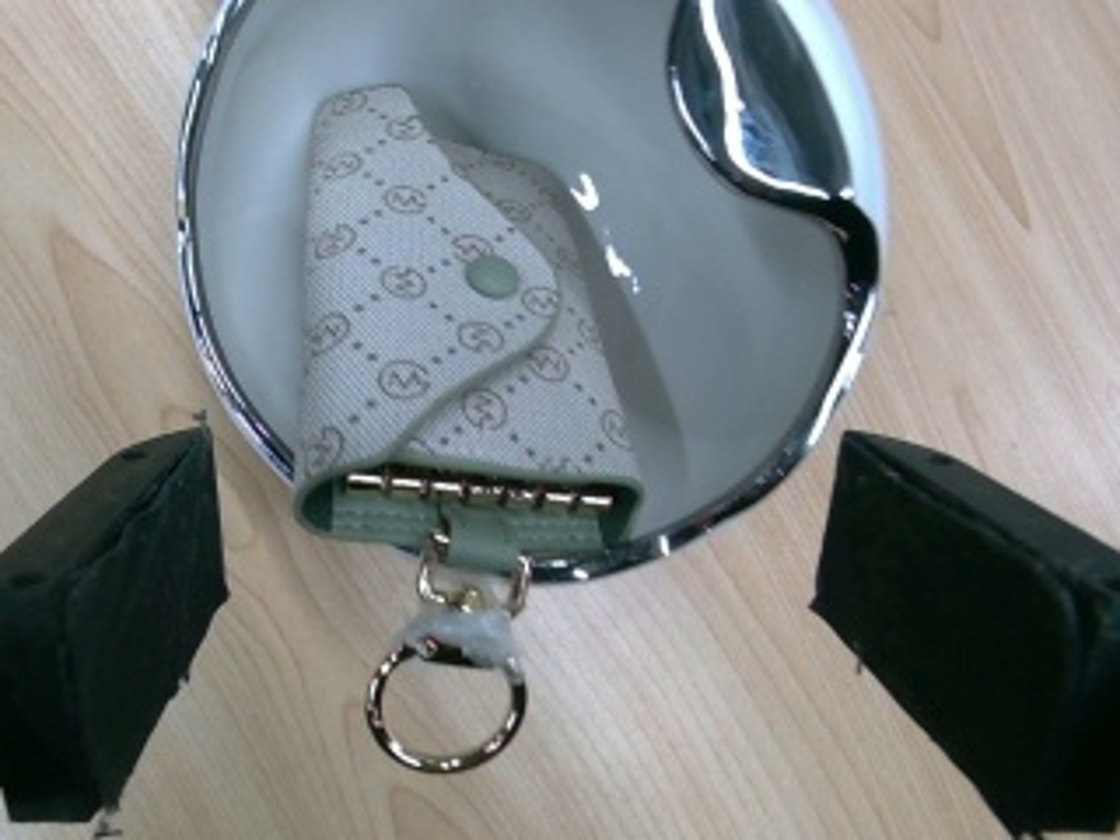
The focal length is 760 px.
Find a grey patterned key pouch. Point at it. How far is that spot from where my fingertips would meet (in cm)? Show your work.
Where the fingertips would meet: pixel (513, 463), depth ≈ 11.2 cm
Grey patterned key pouch: pixel (463, 460), depth ≈ 12.6 cm
Forward = object depth - fingertip depth = 12.6 - 11.2 = 1.4 cm
Right of the fingertips ≈ -0.7 cm
Down from the fingertips ≈ 0.0 cm
Distance = sqrt(forward^2 + right^2 + down^2) = sqrt(1.4^2 + (-0.7)^2 + 0.0^2) = 1.6 cm
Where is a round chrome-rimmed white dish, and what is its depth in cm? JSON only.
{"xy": [684, 103], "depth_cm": 11.2}
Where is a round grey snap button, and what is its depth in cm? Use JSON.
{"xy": [495, 274], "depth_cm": 14.5}
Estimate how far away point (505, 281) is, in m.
0.145
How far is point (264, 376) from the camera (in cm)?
14.9
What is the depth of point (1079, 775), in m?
0.065
